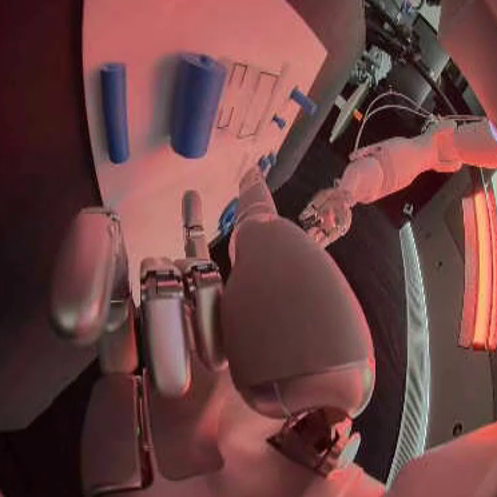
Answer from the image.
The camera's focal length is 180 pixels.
Suppose this photo were printed on window glass so it reads correctly from indoors. Seen from indoors, is the thinner blue cylinder at (x=112, y=74) to the left or right of the thick blue cylinder at (x=199, y=79)?
left

If this camera image were flipped horizontally once, which side of the thick blue cylinder at (x=199, y=79) would the thinner blue cylinder at (x=112, y=74) be on: right or left?
right

Is it true that the thinner blue cylinder at (x=112, y=74) is closer to the camera than the thick blue cylinder at (x=199, y=79)?
yes

